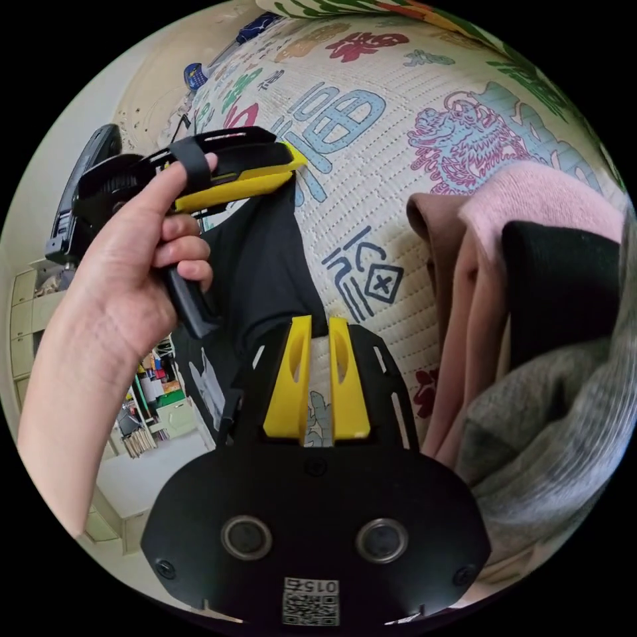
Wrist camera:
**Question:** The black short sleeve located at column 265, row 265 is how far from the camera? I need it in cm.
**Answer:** About 22.5 cm

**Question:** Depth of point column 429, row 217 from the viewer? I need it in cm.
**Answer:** About 8.7 cm

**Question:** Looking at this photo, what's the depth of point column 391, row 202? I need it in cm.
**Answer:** About 13.5 cm

